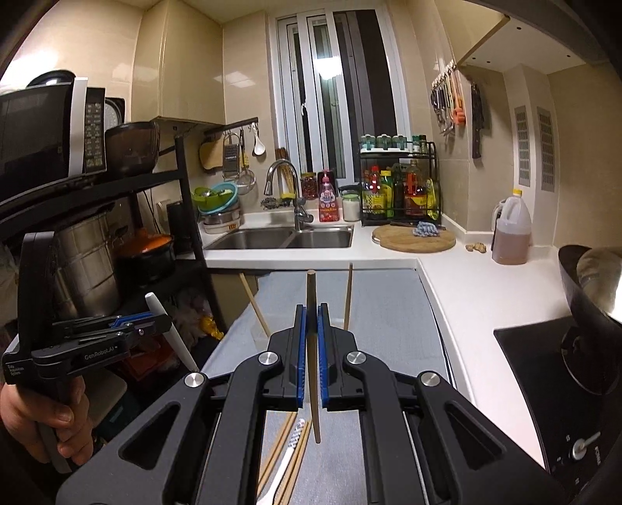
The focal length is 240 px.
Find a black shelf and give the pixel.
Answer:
(97,187)

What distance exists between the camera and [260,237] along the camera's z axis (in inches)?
47.79

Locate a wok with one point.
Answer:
(591,288)

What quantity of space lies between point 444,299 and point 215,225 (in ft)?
3.87

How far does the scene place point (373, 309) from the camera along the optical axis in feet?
1.90

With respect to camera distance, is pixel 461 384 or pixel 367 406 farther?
pixel 461 384

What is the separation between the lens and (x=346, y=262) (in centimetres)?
78.5

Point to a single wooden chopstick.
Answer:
(312,350)

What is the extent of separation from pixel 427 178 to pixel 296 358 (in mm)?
1191

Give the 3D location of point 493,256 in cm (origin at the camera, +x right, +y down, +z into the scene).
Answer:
(62.1, 1.0, 63.7)

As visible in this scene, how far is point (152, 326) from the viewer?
17.3 cm

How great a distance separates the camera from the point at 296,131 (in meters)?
1.32

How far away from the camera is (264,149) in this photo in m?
1.26

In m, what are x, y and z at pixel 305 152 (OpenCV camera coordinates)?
(-0.032, -0.614, 1.351)

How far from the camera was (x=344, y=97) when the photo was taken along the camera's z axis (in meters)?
1.15

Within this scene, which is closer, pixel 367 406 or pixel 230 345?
pixel 367 406

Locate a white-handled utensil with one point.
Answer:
(286,466)

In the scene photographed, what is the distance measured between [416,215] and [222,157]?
115.9 cm

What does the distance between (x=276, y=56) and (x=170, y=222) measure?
3.893 ft

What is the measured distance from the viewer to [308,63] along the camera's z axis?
1.11 meters

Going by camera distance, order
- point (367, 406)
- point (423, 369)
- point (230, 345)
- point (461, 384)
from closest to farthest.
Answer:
1. point (367, 406)
2. point (461, 384)
3. point (423, 369)
4. point (230, 345)
